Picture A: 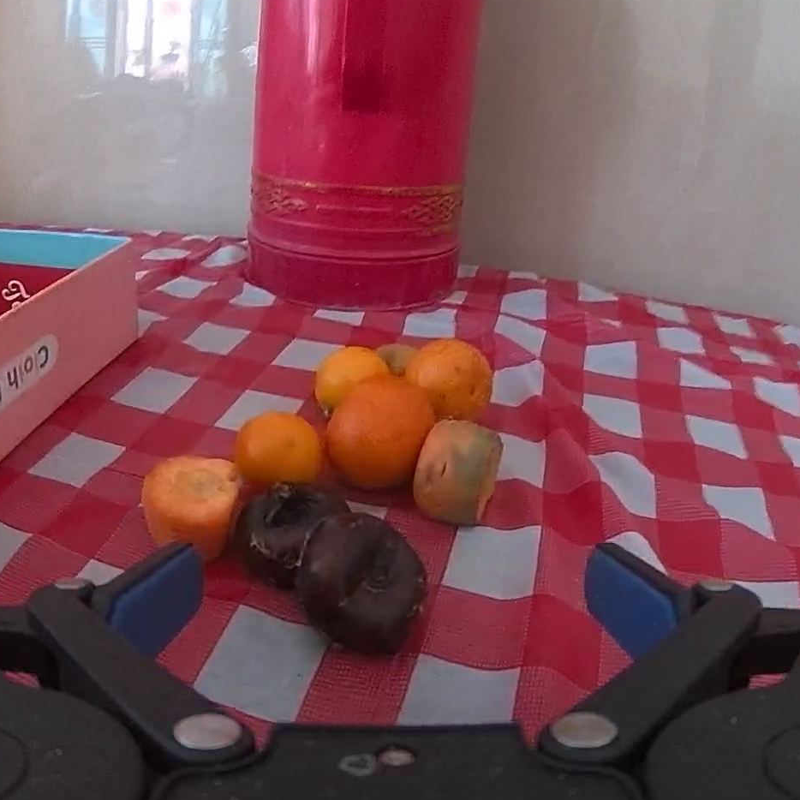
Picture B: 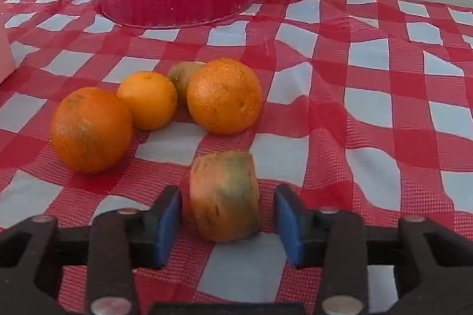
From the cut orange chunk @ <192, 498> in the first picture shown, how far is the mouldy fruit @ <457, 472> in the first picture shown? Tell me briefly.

Roughly 0.087 m.

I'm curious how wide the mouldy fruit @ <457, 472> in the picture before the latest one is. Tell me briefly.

0.028 m

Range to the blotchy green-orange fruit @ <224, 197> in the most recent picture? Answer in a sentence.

Its depth is about 0.142 m.

